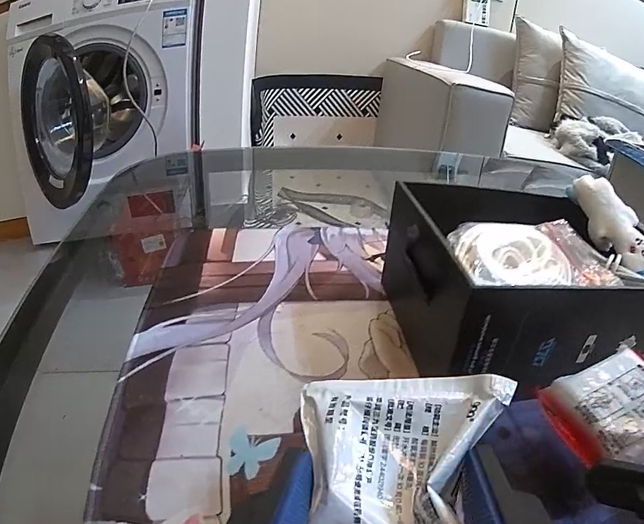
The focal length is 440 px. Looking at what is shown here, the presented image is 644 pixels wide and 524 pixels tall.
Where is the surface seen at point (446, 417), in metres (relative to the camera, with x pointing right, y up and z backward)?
(0.036, -0.045, -0.117)

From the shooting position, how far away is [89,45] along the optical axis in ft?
3.252

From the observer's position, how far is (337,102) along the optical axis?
1.726 meters

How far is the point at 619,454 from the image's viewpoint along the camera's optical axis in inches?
4.74

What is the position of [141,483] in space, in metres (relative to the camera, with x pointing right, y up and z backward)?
(-0.082, -0.090, -0.159)

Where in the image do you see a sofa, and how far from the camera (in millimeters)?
(532,144), 1240 millimeters

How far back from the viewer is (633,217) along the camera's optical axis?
23.4 centimetres

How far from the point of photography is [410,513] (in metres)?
0.101

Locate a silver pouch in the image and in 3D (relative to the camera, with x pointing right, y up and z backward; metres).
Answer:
(393, 477), at (0.019, -0.060, -0.109)

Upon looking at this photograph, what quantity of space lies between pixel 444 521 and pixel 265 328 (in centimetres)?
17.2

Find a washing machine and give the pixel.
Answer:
(111,95)

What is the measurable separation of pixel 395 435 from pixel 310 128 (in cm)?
176.7

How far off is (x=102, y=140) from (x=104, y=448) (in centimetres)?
109.6

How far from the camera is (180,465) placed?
168 mm

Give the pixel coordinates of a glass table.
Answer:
(62,272)

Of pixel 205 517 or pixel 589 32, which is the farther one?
pixel 589 32

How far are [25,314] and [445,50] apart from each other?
1.664 metres

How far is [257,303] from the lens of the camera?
27.3 centimetres

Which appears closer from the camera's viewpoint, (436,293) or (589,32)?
(436,293)

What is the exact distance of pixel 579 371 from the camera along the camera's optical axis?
19.7 cm

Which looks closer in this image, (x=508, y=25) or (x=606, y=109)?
(x=606, y=109)
